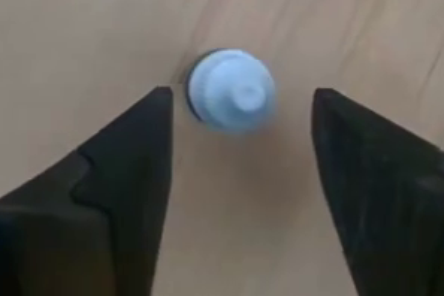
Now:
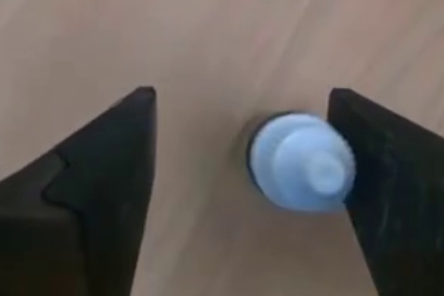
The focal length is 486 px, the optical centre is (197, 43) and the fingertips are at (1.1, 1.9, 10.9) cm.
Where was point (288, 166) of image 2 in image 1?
[218, 91]
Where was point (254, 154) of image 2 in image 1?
[191, 86]
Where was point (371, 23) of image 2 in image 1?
out of view
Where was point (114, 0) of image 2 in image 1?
out of view
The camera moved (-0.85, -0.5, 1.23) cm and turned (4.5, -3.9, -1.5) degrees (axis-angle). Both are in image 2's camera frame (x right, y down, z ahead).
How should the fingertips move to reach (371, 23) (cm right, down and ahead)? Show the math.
Match in image 1: out of view, so can't triangulate
Depth by eye ≈ 12.4 cm
Right of the camera = (x − centre x) × depth ÷ focal length = (371 − 197) × 12.4 ÷ 486 = 4.4 cm
Down from the camera = (y − centre y) × depth ÷ focal length = (23 − 43) × 12.4 ÷ 486 = -0.5 cm
From the fingertips = (right, down, depth) − fingertips = (4.4, -0.5, 12.4) − (1.1, 1.9, 10.9) = (3.3, -2.4, 1.5) cm
If I closed now, would that point be between the fingertips? no
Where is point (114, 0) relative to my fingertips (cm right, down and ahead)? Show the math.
Match in image 1: out of view, so can't triangulate
Depth by eye ≈ 12.3 cm
Right of the camera = (x − centre x) × depth ÷ focal length = (114 − 197) × 12.3 ÷ 486 = -2.1 cm
Down from the camera = (y − centre y) × depth ÷ focal length = (0 − 43) × 12.3 ÷ 486 = -1.1 cm
From the fingertips = (right, down, depth) − fingertips = (-2.1, -1.1, 12.3) − (1.1, 1.9, 10.9) = (-3.2, -3.0, 1.4) cm
If I closed now, would that point be between the fingertips? no
